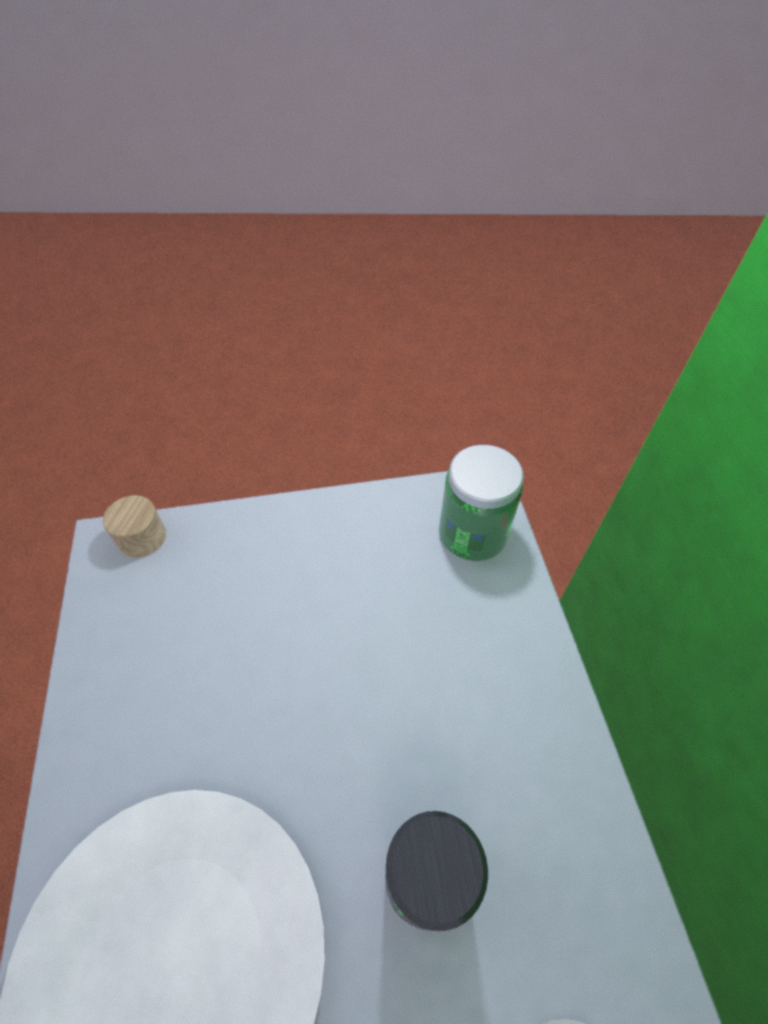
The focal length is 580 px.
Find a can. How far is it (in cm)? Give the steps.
Pixel: (436, 871)
Edges: (385, 871), (487, 871)
Size in the image = 487 - 385 = 102 px
Real size ~ 6.5 cm
Distance = focal length * real size / size in the image = 580 * 6.5 / 102 = 37.0 cm
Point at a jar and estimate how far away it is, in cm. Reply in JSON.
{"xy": [480, 502], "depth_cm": 55.5}
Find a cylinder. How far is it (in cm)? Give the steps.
Pixel: (135, 526)
Edges: (117, 500), (152, 552)
Size in the image = sqrt((152 - 117)**2 + (552 - 500)**2) = 63 px
Real size ~ 6.8 cm
Distance = focal length * real size / size in the image = 580 * 6.8 / 63 = 62.6 cm
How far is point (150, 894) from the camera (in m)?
0.46
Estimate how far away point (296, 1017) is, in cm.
40.7
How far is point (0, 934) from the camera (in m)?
0.98
